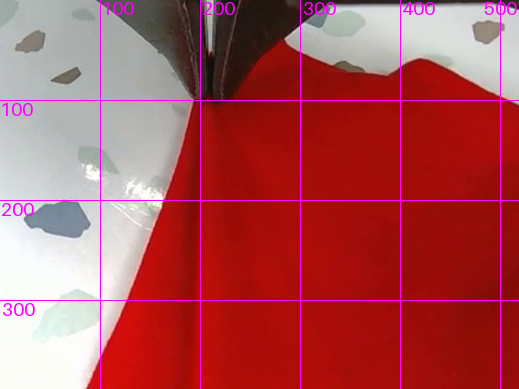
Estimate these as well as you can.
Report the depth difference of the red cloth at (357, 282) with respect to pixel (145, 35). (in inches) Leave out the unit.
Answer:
1.9
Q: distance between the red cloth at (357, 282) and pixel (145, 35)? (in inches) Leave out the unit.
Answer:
3.4
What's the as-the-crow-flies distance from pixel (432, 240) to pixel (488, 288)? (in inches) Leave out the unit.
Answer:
0.7
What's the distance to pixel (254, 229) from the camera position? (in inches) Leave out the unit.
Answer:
5.6
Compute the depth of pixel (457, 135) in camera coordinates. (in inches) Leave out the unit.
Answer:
6.0
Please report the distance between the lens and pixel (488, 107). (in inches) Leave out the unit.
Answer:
6.1
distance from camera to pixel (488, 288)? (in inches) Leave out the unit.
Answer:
5.5
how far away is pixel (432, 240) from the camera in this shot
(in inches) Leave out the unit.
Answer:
5.7
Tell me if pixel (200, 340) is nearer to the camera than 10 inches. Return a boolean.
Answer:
true
